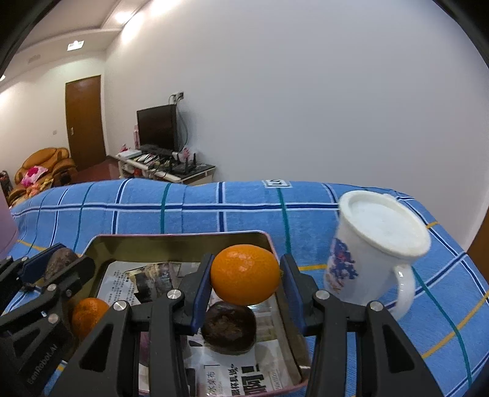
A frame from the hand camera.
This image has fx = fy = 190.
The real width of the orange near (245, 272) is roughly 1.5 inches.
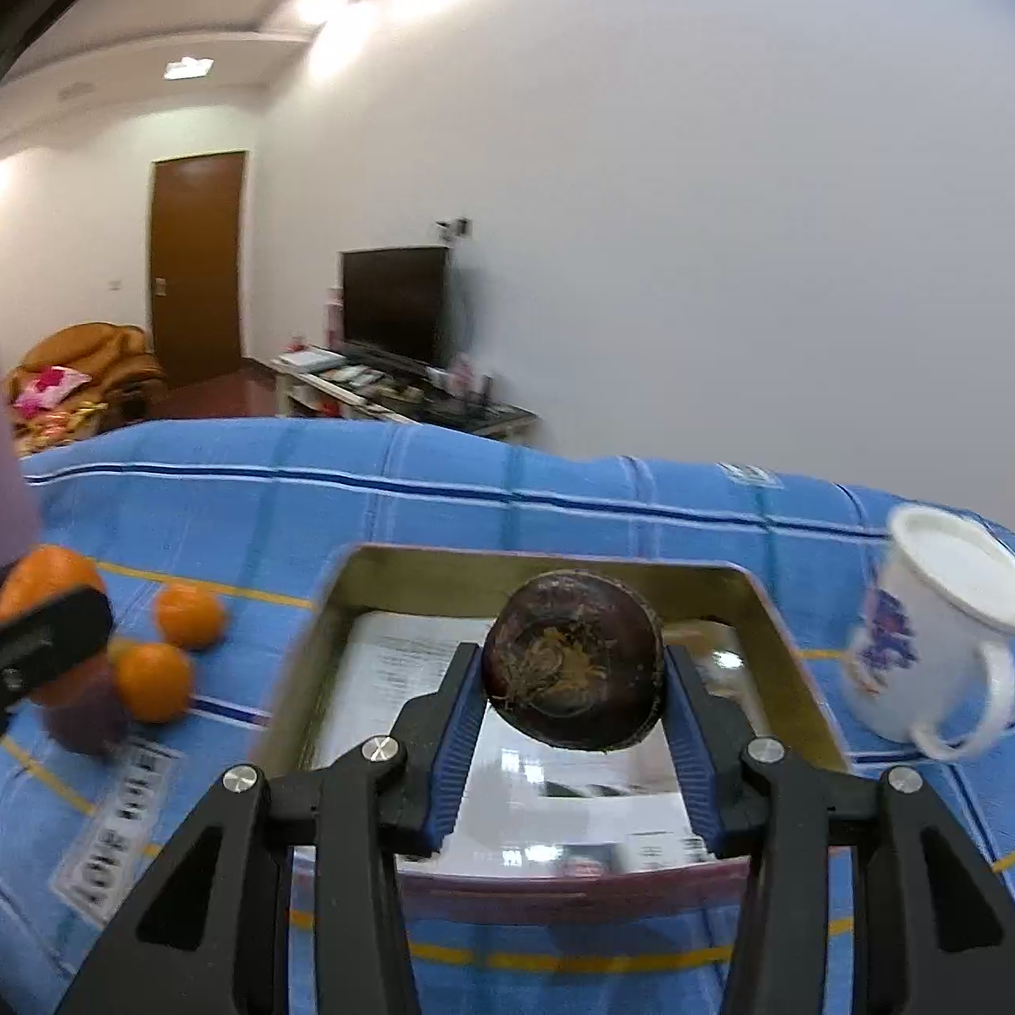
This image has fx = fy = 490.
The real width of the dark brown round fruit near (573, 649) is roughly 1.6 inches.
